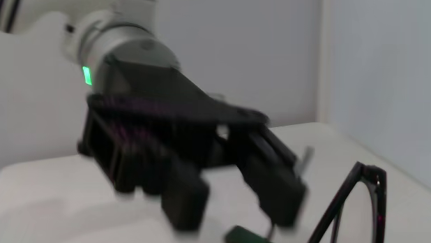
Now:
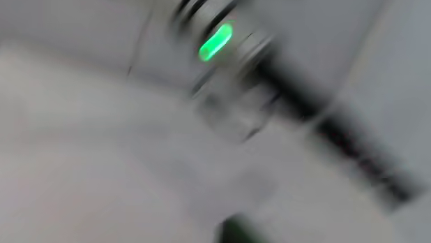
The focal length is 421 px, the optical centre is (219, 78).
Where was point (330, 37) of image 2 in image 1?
[312, 17]
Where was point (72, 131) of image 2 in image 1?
[104, 188]
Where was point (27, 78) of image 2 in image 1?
[52, 154]
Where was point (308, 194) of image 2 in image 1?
[340, 170]
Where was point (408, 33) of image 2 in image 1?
out of view
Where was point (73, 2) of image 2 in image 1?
[68, 72]
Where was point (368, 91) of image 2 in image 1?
[363, 54]
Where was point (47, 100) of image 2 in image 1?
[75, 167]
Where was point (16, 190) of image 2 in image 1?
out of view
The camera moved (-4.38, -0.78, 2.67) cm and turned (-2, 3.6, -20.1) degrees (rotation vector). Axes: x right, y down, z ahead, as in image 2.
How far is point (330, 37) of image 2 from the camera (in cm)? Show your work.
In image 1: (312, 17)
Lens distortion: small
Without the rotation = (312, 17) rotated by (2, -3.6, 20.1) degrees = (303, 34)
Disparity in x = 303 - 330 = -27 px
Pixels from centre = 303 - 219 = 84 px
Depth = (focal length * move right - pixels from centre * move ahead) / disparity = (421 * (-4.38) - 84 * 2.67) / (-27) = (-1843.98 - 224.28) / (-27) = -2068.26 / (-27) = 76.6 cm
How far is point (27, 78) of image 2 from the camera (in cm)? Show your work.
In image 1: (52, 154)
Lens distortion: small
Without the rotation = (52, 154) rotated by (2, -3.6, 20.1) degrees = (8, 73)
Disparity in x = 8 - 27 = -19 px
Pixels from centre = 8 - 219 = -211 px
Depth = (focal length * move right - pixels from centre * move ahead) / disparity = (421 * (-4.38) - (-211) * 2.67) / (-19) = (-1843.98 - (-563.37)) / (-19) = -1280.61 / (-19) = 67.4 cm
